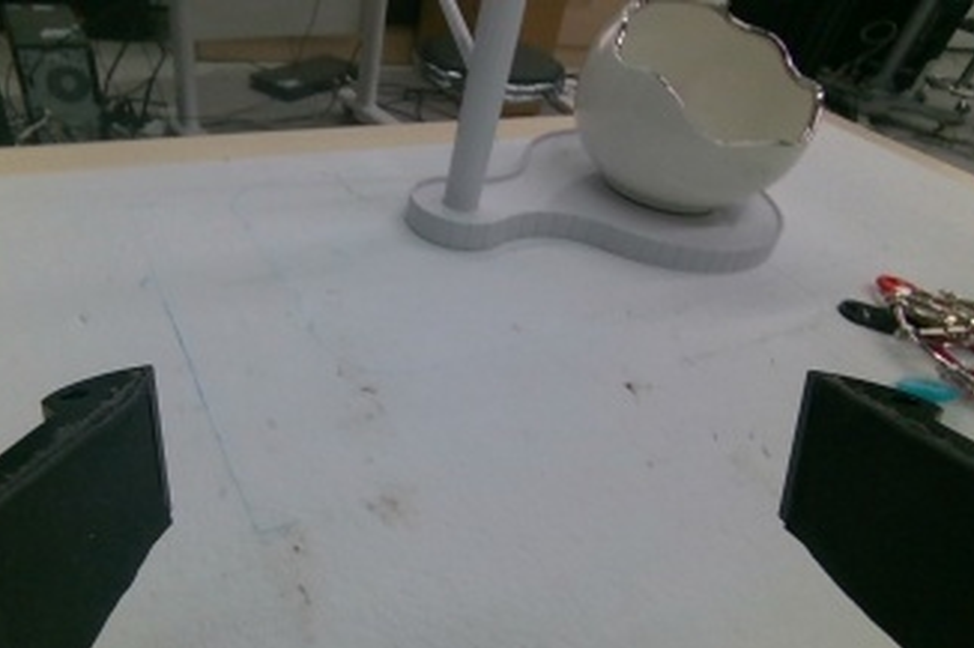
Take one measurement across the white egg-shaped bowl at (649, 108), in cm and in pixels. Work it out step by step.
True size: about 12.4 cm
Edge pixels: (591, 50), (785, 168)
Apparent size = sqrt((785 - 591)^2 + (168 - 50)^2) = 227 px
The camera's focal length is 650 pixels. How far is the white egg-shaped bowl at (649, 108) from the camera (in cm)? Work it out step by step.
Distance from the camera = focal length * true size / apparent size = 650 * 12.4 / 227 = 35.5 cm
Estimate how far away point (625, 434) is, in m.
0.260
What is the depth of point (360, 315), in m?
0.294
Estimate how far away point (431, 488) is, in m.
0.225
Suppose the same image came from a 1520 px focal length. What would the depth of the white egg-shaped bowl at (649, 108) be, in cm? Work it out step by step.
Distance from the camera = focal length * true size / apparent size = 1520 * 12.4 / 227 = 83.0 cm
